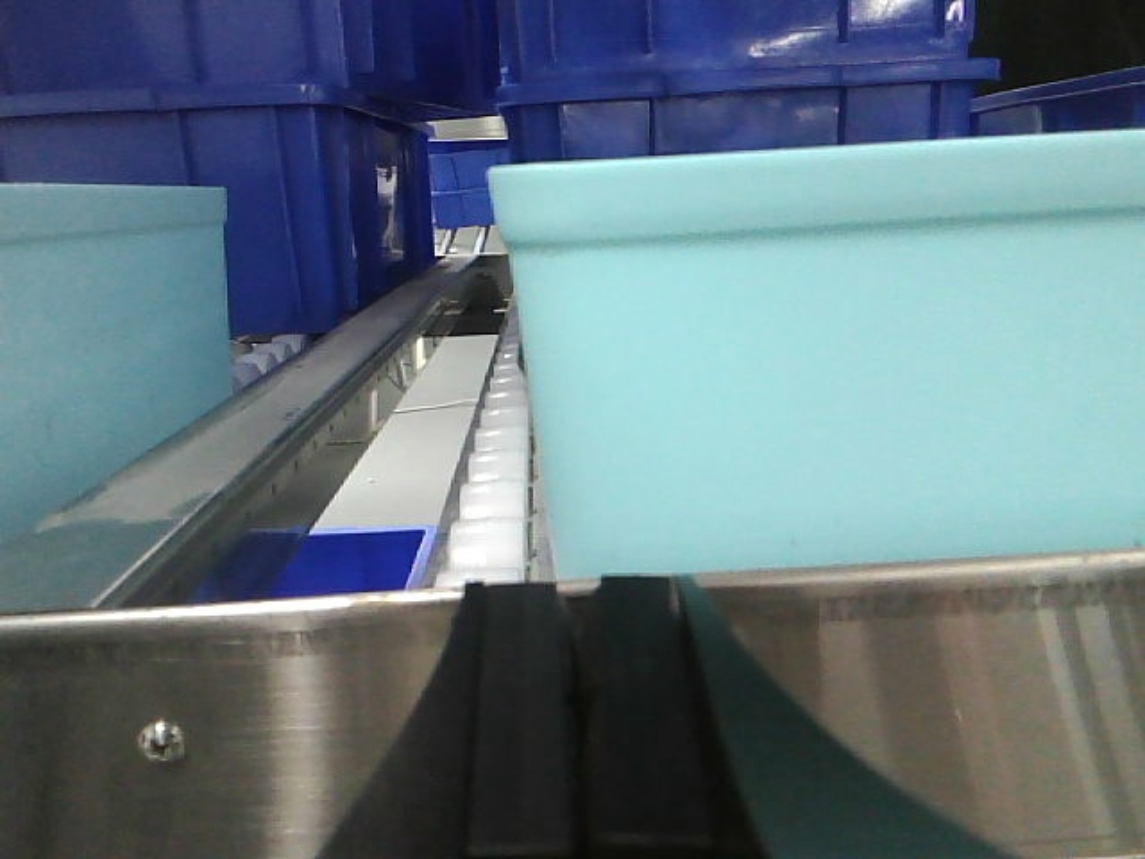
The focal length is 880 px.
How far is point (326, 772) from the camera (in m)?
0.194
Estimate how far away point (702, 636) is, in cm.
9.9
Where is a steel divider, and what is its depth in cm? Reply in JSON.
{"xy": [271, 450], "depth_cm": 34.4}
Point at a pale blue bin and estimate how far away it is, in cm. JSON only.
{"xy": [841, 358], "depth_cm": 22.0}
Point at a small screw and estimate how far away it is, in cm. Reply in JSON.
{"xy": [163, 738], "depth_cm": 19.5}
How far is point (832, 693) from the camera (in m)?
0.146
